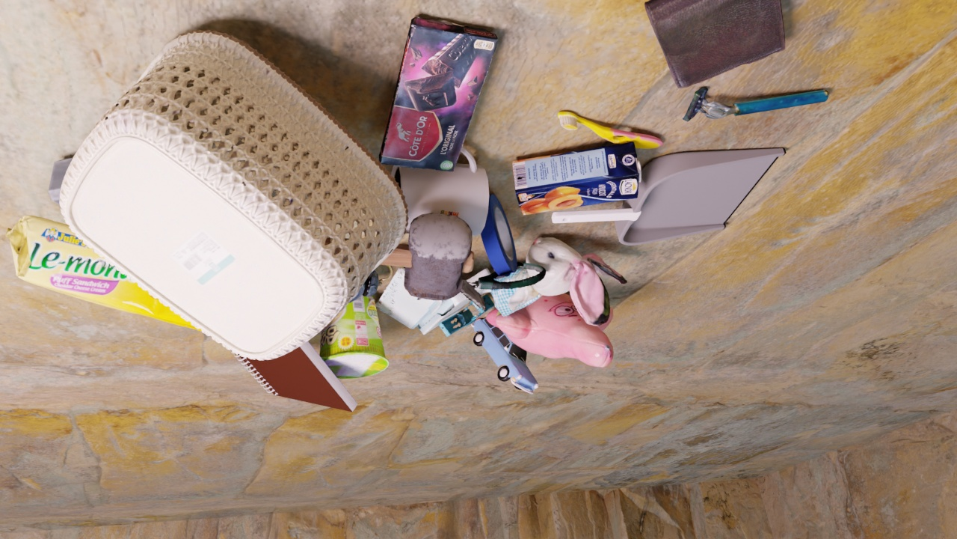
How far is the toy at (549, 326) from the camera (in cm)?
98.4
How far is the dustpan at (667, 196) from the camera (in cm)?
81.7
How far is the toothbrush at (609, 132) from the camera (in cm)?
70.0
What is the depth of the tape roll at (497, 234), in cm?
78.1
